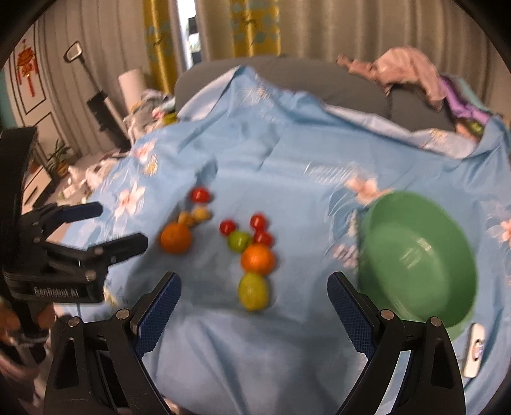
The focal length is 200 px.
**What's the straight distance from the yellow-green fruit near (253, 291) over to the grey sofa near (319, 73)?
a. 36cm b. 62cm c. 12cm d. 21cm**
b

**Which of these is closer to the viewer: the yellow-green fruit or the grey sofa?
a. the yellow-green fruit b. the grey sofa**
a

**How wide must the gripper open to fit around the yellow-green fruit?
a. 4cm b. 5cm**
a

**Camera-to-empty green bowl range?
a. 13cm b. 64cm c. 38cm d. 23cm**
d

